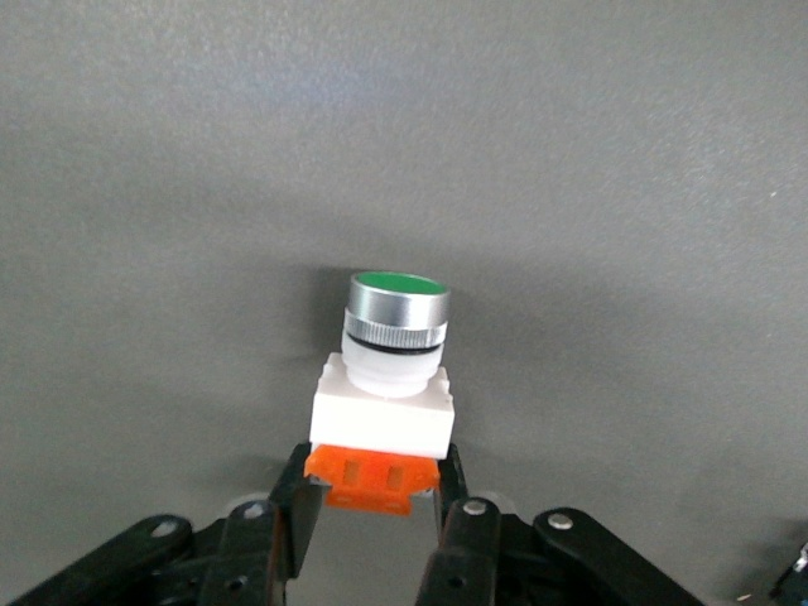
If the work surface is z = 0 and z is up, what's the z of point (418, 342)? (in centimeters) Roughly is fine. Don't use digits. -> Two centimetres.
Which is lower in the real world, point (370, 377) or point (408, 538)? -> Point (408, 538).
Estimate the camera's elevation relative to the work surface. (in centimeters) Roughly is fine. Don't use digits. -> Fourteen centimetres.
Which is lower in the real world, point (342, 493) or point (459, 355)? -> Point (459, 355).
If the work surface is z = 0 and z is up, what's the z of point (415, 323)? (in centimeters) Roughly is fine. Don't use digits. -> Two centimetres.
